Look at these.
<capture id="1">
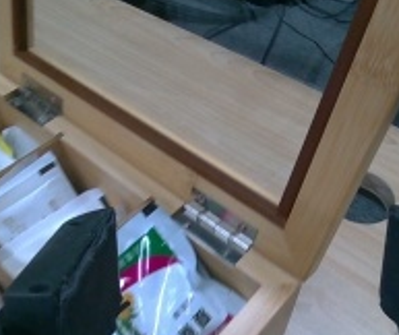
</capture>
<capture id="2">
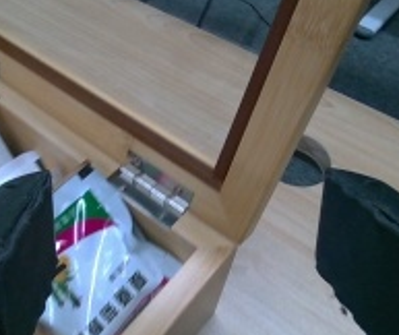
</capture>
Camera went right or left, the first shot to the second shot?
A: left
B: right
B: right
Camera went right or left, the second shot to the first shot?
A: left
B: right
A: left
